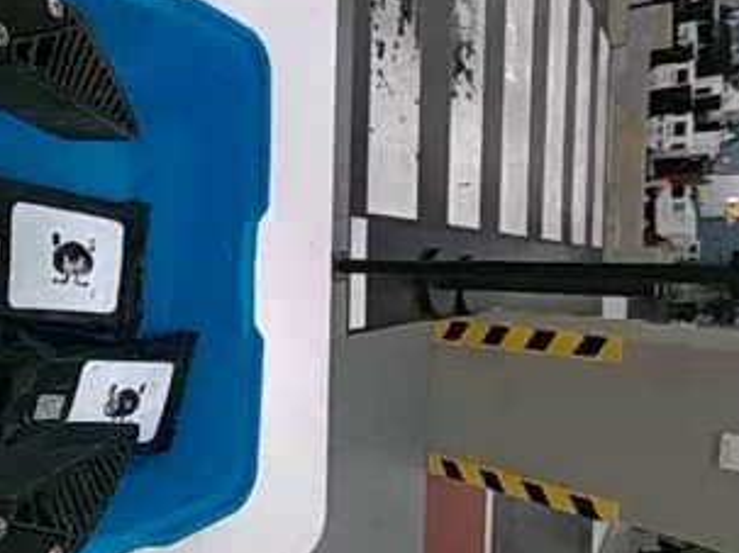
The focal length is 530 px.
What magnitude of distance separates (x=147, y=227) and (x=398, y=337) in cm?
187.8

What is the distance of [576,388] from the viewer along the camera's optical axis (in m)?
2.105

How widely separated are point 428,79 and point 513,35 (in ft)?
4.091

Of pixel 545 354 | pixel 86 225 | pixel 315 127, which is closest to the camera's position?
pixel 86 225

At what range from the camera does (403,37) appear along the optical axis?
7.174ft

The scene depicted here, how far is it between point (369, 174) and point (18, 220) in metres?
1.775

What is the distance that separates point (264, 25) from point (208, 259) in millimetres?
231

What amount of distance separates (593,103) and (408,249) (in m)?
3.959

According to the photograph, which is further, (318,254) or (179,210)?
(318,254)

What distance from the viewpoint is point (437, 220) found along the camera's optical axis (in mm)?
2501

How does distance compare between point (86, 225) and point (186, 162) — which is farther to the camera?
point (186, 162)

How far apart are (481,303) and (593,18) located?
12.296 feet

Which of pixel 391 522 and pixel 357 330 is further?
pixel 391 522

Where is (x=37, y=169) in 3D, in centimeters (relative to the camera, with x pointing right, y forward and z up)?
(-19.8, 29.9, 6.4)

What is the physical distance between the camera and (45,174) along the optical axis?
0.994ft

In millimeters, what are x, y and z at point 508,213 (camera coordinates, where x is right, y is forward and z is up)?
(837, 3310, 387)

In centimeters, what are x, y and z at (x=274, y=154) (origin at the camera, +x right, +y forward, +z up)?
(-8.6, 47.1, 11.0)

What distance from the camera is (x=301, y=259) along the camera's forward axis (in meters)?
0.509

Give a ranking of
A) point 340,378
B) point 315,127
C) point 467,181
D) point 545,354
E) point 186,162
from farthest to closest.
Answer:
point 467,181 → point 545,354 → point 340,378 → point 315,127 → point 186,162

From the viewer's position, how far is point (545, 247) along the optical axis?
4.033 meters

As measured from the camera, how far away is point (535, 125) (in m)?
3.729

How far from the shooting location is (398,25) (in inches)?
84.49

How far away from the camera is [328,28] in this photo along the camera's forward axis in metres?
0.532
